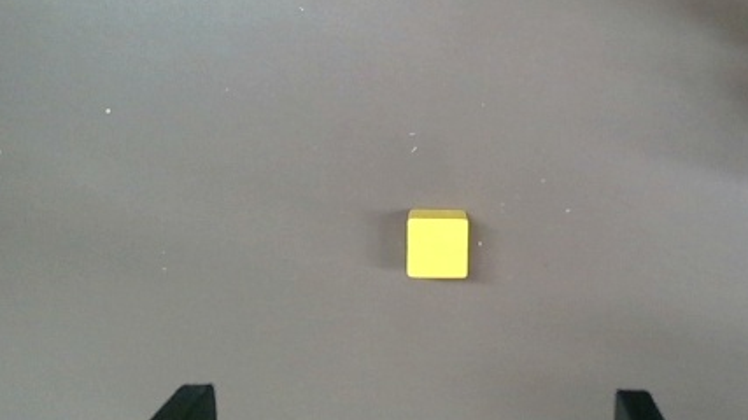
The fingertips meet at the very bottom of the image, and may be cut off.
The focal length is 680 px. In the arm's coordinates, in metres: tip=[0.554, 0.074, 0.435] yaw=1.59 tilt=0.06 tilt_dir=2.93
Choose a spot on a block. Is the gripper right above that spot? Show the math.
Block: at (437, 235)
Spot straight below the gripper: (443, 199)
Gap right in the picture ≈ -0.004 m
Gap up in the picture ≈ -0.024 m
Picture right, in the arm's axes = (cos(yaw), sin(yaw)) = (cos(1.59), sin(1.59)) = (-0.019, 1.000)
Picture up, in the arm's axes = (-sin(yaw), cos(yaw)) = (-1.000, -0.019)
Move = gap right × picture right + gap up × picture up = -0.004 × (-0.019, 1.000) + (-0.024) × (-1.000, -0.019) = (0.024, -0.004) m
Goal = tip + move = (0.554, 0.074) + (0.024, -0.004) = (0.578, 0.070) m
Length of the move = √(0.024² + (-0.004)²) = 0.024 m
Lined up (within 0.02 m)? 0.024 ≥ 0.02, so no
